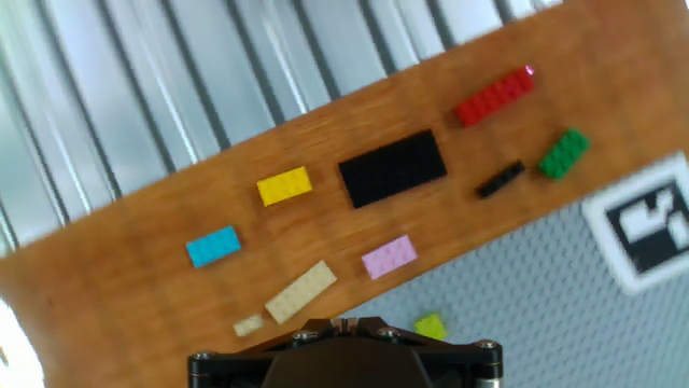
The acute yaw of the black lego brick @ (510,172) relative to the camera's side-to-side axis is 35 degrees.
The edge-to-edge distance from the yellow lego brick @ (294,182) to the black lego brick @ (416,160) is 0.020 m.
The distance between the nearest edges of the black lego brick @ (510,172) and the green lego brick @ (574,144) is 0.009 m.
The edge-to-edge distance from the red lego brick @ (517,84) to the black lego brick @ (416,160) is 0.018 m.
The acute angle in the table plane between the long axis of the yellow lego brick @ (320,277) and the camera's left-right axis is 39 degrees.
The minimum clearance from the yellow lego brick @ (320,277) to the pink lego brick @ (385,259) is 0.020 m.
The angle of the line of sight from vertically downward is 4 degrees.
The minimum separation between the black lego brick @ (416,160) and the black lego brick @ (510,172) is 0.022 m.
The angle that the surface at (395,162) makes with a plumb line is 89 degrees.
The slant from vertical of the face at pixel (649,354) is 88 degrees.
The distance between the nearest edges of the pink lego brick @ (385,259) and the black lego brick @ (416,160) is 0.027 m.
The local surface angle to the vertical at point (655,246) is 89 degrees.
